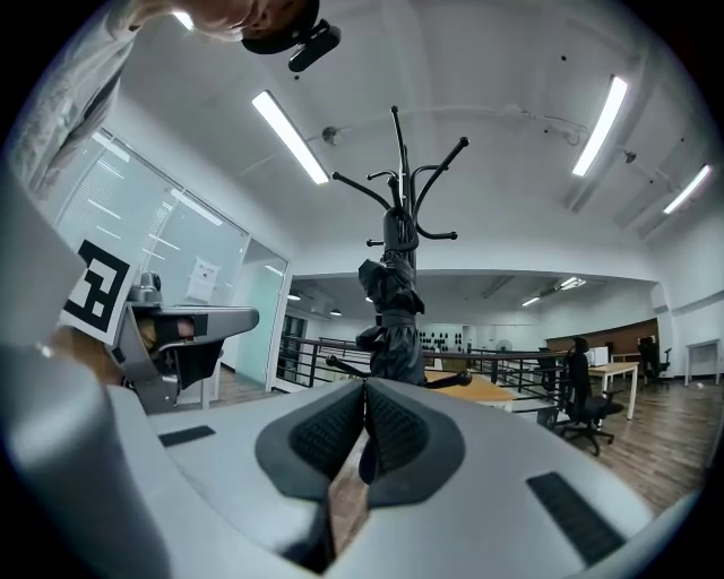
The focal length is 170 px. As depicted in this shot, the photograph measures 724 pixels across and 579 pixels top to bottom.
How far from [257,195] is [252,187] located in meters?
0.180

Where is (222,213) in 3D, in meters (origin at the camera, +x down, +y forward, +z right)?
(-1.135, 1.953, -2.065)

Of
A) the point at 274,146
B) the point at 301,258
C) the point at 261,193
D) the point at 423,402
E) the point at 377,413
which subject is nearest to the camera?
the point at 423,402

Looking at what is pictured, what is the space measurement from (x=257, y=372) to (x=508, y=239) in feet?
15.815

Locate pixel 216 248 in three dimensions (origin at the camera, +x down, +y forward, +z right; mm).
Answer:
(-613, 1985, -2120)

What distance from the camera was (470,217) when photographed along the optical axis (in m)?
2.367

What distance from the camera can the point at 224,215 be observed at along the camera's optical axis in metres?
1.992

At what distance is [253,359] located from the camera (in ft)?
9.076

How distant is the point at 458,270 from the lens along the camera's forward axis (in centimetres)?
227.4

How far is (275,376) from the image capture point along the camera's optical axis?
282.4 centimetres

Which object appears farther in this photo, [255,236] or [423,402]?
[255,236]

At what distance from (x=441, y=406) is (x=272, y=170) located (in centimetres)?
303.5

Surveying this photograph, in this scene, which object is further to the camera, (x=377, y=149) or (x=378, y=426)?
(x=377, y=149)

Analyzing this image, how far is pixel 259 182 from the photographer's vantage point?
2224mm

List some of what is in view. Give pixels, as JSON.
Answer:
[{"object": "umbrella", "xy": [394, 305]}]

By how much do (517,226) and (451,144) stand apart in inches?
64.08

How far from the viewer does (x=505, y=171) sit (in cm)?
169.8

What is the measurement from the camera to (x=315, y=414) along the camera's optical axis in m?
0.062
